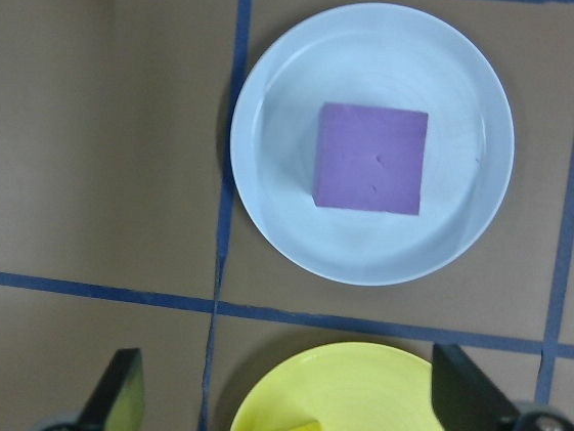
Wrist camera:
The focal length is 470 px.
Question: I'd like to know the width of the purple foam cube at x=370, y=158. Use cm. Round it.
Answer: 6 centimeters

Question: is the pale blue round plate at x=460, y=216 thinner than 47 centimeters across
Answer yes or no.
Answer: yes

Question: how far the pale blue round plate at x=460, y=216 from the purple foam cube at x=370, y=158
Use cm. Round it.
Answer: 10 centimeters

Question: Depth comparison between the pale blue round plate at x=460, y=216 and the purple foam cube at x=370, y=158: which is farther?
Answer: the pale blue round plate

